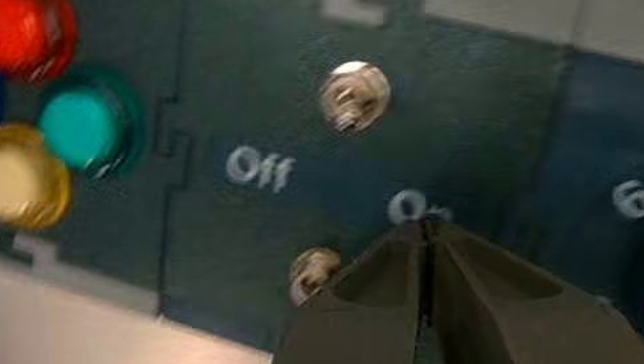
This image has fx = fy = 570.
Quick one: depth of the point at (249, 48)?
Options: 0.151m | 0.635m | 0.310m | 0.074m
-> 0.151m
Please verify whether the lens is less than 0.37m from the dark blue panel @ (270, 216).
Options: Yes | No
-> Yes
